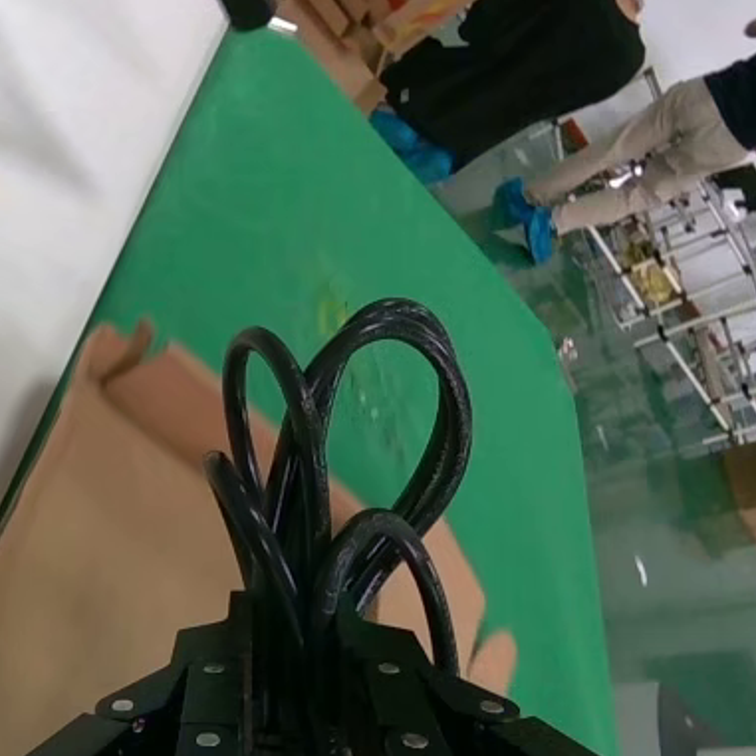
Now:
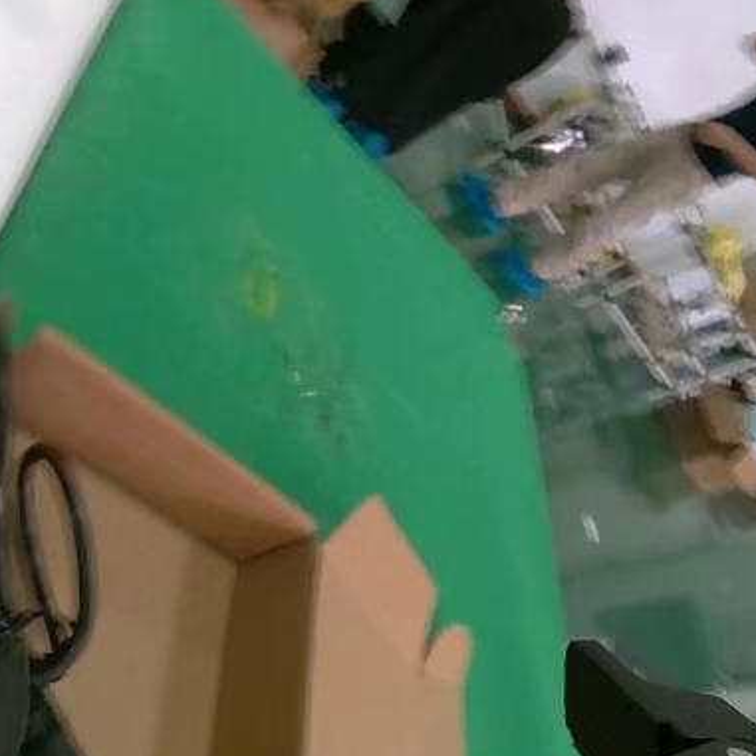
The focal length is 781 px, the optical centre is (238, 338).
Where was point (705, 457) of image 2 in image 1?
out of view
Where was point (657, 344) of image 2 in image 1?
[714, 386]
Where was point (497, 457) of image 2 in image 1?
[546, 483]
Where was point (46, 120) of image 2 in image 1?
[156, 161]
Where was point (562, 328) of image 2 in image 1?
[615, 366]
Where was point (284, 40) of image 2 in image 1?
[351, 78]
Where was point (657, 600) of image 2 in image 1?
[708, 649]
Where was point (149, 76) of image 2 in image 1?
[241, 122]
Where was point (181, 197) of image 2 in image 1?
[267, 231]
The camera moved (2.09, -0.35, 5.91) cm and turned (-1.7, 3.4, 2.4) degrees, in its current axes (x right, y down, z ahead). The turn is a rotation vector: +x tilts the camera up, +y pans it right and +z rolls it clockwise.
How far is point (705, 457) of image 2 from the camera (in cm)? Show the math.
Same point in image 1: out of view, so can't triangulate
Estimated depth ≈ 471.6 cm
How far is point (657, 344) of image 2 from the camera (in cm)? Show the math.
Same point in image 1: (714, 386)
Lens distortion: small
Without the rotation = (714, 386) rotated by (1.7, -3.4, -2.4) degrees = (653, 343)
Shift in x = 653 - 657 = -4 px, too small to triangulate
Estimated depth ≈ 494.7 cm
